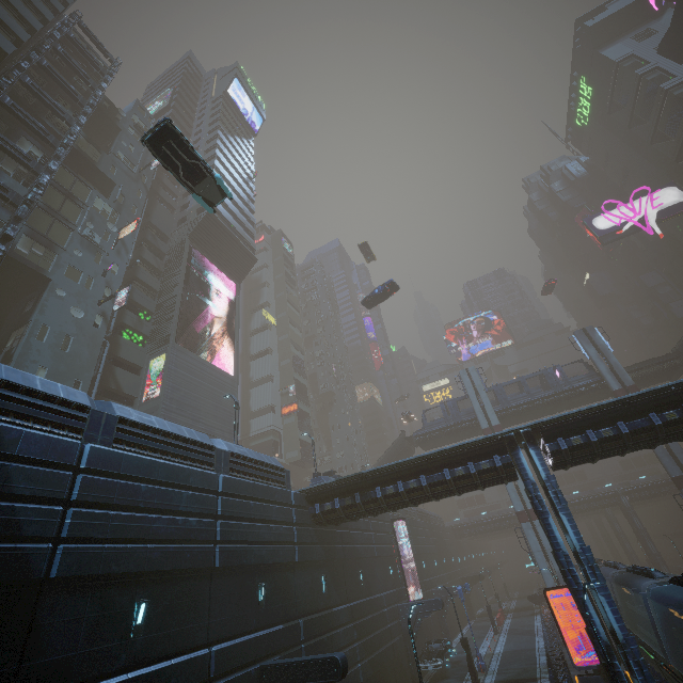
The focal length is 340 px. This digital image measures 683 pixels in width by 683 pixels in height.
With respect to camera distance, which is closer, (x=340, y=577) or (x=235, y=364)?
(x=340, y=577)

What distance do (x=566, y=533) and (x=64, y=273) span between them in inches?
1445

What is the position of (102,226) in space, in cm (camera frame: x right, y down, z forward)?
(-2163, -1040, 3097)

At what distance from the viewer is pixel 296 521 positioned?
19.3 m

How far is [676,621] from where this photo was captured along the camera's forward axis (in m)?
13.5

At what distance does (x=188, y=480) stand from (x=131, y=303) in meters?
25.8

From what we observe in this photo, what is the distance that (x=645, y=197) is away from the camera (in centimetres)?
5747

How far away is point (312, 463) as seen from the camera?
58344mm

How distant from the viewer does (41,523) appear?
29.7 ft

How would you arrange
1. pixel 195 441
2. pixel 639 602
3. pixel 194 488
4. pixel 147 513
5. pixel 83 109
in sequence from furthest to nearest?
pixel 83 109 > pixel 639 602 > pixel 195 441 > pixel 194 488 > pixel 147 513

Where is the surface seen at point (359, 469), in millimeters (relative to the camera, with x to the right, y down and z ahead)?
(3603, 26094, 69875)

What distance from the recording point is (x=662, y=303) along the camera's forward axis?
66.3 m

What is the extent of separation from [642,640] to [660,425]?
12.2 meters

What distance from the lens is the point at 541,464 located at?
55.1 ft

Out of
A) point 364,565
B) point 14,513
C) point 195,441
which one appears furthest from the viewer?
point 364,565

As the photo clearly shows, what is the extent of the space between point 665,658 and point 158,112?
260 ft

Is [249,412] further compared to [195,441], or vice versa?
[249,412]

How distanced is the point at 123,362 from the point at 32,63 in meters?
25.4

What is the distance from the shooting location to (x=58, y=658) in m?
8.53

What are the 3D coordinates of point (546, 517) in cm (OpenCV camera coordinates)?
(950, 812, 1579)

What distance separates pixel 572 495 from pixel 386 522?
5440cm

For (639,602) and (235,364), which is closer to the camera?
(639,602)

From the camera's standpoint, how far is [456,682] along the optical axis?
24609mm
